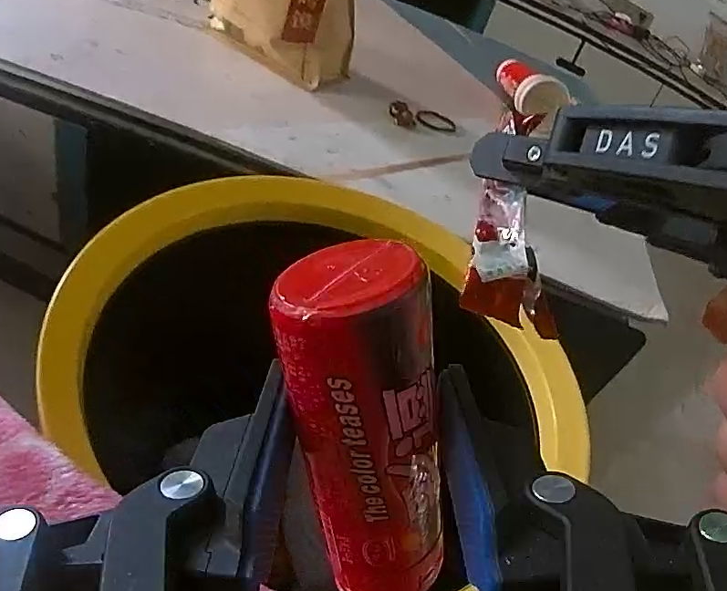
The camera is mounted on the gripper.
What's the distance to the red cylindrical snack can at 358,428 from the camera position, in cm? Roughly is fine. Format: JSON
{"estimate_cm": 10}

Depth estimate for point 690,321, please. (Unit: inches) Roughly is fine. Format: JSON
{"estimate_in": 58}

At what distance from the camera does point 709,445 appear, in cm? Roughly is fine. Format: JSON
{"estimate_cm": 114}

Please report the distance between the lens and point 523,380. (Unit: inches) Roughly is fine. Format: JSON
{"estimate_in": 12}

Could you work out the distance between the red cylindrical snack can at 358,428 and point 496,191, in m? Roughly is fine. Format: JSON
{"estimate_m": 0.14}

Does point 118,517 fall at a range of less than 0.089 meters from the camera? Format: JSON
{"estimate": true}

